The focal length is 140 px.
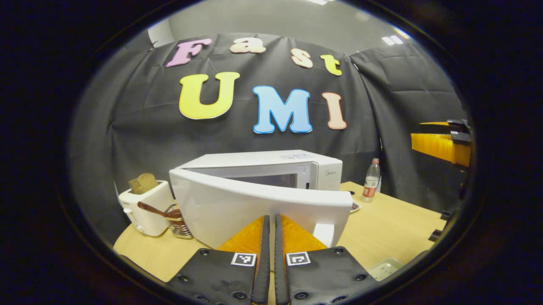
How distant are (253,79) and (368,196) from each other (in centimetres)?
98.7

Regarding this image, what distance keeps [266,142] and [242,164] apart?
0.457m

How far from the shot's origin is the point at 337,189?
1.172 feet

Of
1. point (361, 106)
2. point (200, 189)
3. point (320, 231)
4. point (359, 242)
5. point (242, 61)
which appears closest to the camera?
point (320, 231)

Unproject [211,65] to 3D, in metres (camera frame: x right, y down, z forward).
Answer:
(-0.385, -0.654, 0.634)

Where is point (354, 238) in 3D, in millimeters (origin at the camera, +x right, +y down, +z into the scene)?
(275, 315, 303)

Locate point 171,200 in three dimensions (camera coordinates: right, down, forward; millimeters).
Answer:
(-426, 223, 435)

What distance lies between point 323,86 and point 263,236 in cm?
111.2

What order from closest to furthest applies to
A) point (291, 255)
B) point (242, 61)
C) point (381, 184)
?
point (291, 255) < point (242, 61) < point (381, 184)

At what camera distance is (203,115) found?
630mm

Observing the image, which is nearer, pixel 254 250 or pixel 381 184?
pixel 254 250

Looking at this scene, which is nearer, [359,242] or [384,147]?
[359,242]

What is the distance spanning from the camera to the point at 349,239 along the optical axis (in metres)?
0.305

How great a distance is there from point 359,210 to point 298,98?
81.0 cm

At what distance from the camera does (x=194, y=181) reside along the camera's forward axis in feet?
0.620

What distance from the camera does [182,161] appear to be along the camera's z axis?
2.010 feet

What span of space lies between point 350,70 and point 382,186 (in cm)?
131.4

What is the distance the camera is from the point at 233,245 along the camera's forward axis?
81 millimetres

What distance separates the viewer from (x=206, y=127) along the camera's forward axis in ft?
2.124

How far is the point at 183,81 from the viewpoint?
1.880 ft

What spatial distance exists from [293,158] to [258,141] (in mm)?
401

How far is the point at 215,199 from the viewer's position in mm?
173

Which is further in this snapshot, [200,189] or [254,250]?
[200,189]
